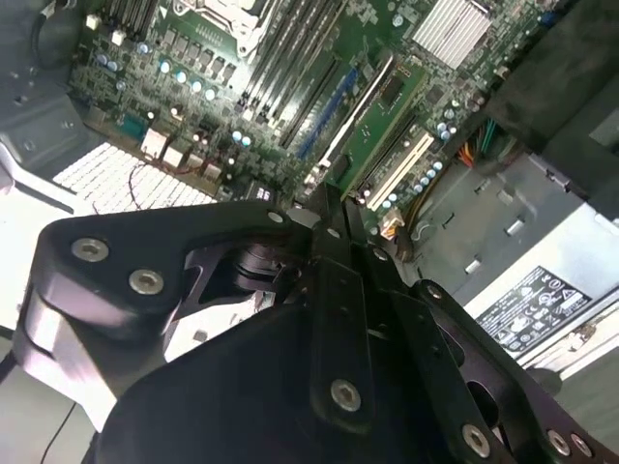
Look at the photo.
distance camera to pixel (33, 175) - 22.9 cm
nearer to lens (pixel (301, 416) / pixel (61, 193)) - pixel (301, 416)
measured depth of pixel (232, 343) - 7.2 cm
